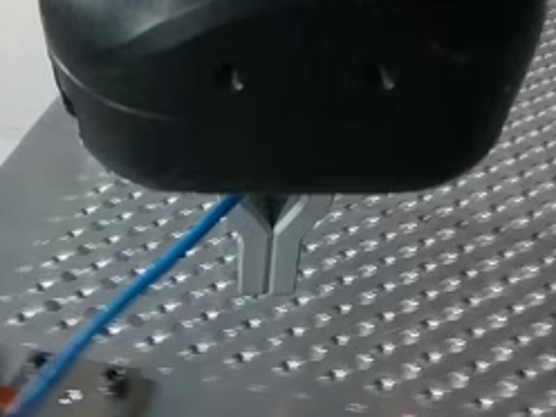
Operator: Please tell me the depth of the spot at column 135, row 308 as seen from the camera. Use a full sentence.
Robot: The distance between the lens and the spot at column 135, row 308 is 30.8 cm.
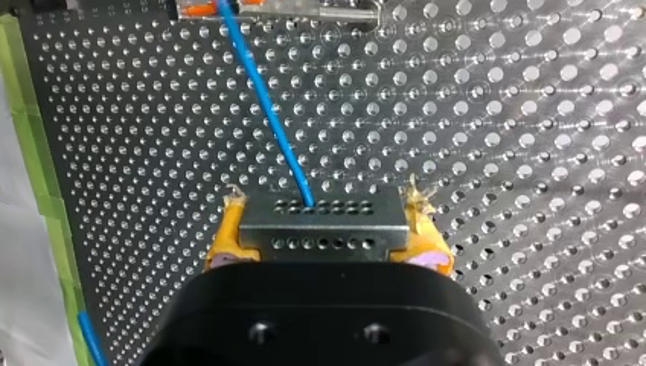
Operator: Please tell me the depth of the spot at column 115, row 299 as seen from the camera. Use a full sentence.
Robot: The distance between the lens and the spot at column 115, row 299 is 52.8 cm.
